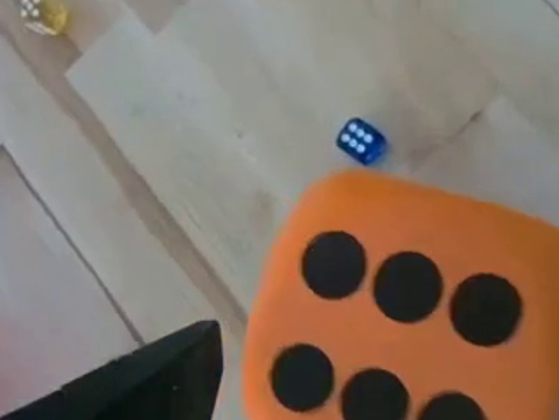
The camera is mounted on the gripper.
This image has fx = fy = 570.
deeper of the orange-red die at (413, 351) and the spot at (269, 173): spot at (269, 173)
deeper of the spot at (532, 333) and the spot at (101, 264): spot at (101, 264)
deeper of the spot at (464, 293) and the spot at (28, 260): spot at (28, 260)
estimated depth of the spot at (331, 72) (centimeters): 22.9
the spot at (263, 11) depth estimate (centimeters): 24.4
